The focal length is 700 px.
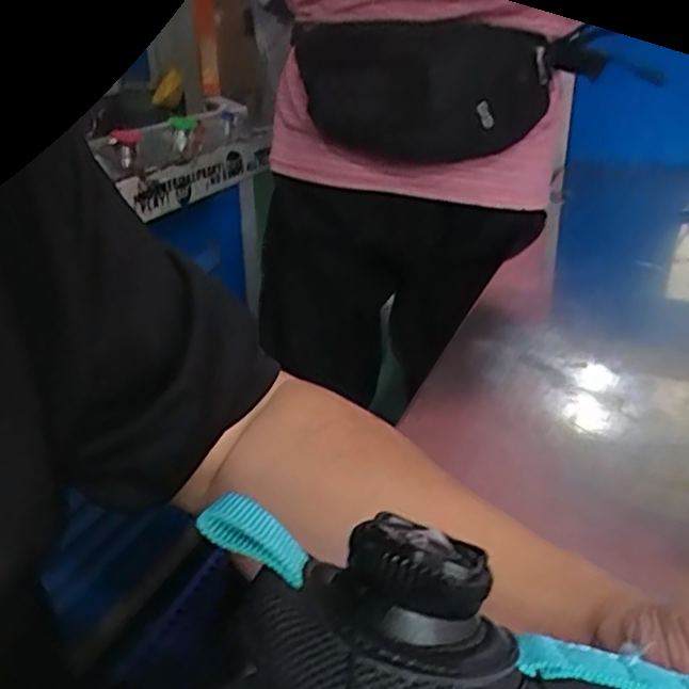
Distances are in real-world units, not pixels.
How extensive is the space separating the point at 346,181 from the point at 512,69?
0.224 metres

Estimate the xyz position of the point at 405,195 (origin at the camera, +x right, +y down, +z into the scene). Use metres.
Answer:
(0.071, -0.173, 0.809)

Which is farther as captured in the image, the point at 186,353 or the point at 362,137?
the point at 362,137

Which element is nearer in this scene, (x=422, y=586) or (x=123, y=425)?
(x=422, y=586)

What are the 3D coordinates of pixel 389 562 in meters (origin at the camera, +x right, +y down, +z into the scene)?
(0.008, 0.039, 0.126)

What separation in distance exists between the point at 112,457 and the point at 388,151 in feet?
1.718

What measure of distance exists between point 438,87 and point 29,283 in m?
0.541

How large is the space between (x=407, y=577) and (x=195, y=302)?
212 mm

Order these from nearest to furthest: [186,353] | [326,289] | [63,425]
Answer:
1. [63,425]
2. [186,353]
3. [326,289]

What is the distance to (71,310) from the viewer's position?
250 millimetres

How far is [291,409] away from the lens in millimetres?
333

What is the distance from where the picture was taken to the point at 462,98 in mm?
669

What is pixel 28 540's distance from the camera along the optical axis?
0.821 ft

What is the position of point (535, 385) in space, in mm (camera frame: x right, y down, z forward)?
(295, 63, 1072)

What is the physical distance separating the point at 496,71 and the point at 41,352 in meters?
0.530

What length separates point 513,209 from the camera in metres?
0.759

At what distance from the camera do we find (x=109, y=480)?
29.9 centimetres

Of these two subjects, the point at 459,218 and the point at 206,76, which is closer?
the point at 459,218

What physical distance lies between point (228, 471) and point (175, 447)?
2.7 cm

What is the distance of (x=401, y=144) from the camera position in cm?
71.9

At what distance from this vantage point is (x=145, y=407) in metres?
0.278

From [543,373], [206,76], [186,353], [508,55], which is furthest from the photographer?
[206,76]

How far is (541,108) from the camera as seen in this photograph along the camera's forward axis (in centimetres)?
68.6
